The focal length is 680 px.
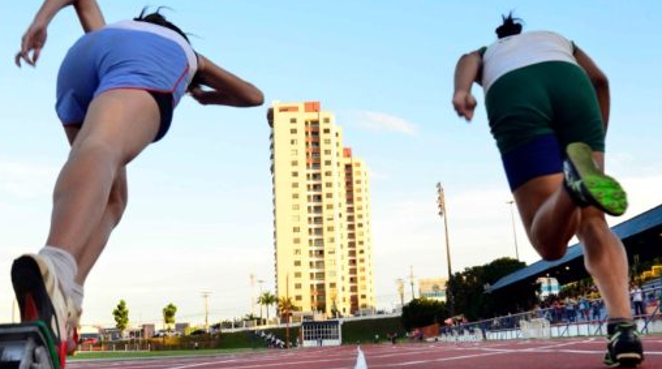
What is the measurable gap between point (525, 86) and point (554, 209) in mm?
726

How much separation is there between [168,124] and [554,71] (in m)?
1.76

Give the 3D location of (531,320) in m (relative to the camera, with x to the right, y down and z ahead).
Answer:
(7.54, 5.11, 25.58)

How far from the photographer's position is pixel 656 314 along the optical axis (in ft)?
50.7

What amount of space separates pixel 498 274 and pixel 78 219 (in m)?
79.8

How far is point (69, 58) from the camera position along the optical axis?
8.87 ft

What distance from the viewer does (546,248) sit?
3045mm

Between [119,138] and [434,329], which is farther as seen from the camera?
[434,329]

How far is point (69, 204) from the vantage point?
85.1 inches

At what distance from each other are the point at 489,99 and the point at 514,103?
192 millimetres

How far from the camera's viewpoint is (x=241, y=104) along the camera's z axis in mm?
3381

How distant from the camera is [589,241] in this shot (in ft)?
9.59

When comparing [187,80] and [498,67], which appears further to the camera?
[498,67]

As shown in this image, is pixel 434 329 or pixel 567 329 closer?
pixel 567 329

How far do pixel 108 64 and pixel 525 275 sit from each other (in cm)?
4660

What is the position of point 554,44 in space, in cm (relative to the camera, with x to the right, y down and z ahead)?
(108, -68, 330)

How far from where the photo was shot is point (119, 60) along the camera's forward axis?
2.55 meters

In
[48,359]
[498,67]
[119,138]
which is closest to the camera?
[48,359]

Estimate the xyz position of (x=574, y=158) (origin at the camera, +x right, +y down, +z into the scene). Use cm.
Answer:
(83, -9, 233)

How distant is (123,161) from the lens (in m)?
2.43

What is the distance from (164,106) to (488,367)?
7.35 feet

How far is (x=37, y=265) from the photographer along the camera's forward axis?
1.87 meters

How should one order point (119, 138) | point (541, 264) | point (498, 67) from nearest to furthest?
point (119, 138) < point (498, 67) < point (541, 264)
